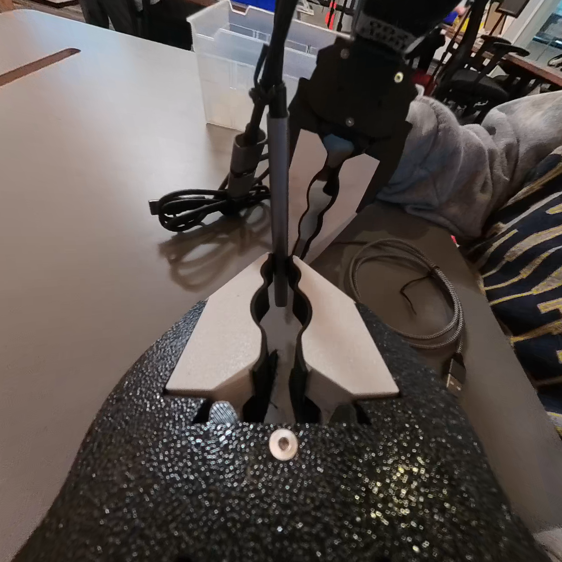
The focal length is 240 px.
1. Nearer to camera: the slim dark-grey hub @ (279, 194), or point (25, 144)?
slim dark-grey hub @ (279, 194)
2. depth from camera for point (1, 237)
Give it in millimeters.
178
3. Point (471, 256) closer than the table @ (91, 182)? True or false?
False
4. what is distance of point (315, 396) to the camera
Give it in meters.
0.073
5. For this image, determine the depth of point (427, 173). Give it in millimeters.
266
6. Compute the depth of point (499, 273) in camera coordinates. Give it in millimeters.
249
